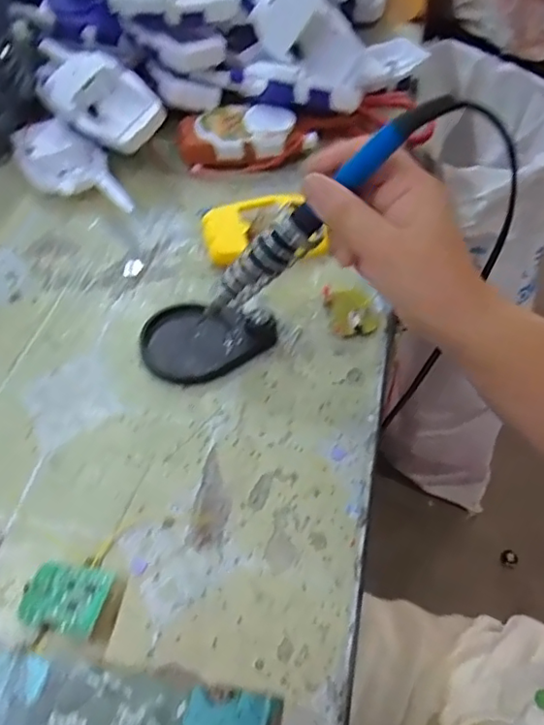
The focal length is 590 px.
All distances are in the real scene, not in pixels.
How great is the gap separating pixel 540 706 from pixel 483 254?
21.90 inches

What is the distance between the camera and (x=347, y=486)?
0.364 meters

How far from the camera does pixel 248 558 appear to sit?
33.3 cm

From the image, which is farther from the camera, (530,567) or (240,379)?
(530,567)

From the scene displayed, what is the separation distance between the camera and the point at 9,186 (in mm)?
509

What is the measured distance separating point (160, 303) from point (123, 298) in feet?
0.093

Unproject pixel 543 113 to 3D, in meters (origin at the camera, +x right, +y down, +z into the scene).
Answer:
(0.401, -0.366, 0.866)

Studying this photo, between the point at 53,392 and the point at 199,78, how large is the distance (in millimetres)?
323

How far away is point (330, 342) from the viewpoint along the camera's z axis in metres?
0.424

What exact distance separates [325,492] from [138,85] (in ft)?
1.226

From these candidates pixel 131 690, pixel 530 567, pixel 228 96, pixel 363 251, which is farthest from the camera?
pixel 530 567

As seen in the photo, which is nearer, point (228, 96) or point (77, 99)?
point (77, 99)

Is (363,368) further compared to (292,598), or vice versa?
(363,368)

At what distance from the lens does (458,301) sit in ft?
1.047

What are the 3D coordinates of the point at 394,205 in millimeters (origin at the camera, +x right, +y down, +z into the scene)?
(64, -82, 308)

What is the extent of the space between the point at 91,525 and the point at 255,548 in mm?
96

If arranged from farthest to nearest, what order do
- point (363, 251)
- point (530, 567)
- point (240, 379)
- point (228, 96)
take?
point (530, 567)
point (228, 96)
point (240, 379)
point (363, 251)

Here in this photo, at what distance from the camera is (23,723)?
207 mm

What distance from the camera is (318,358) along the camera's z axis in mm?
418

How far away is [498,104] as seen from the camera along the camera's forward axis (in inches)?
34.82

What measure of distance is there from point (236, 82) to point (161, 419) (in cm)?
33.5

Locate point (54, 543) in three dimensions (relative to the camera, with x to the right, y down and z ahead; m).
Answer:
(-0.123, 0.103, 0.339)

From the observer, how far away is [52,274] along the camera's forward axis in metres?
0.457
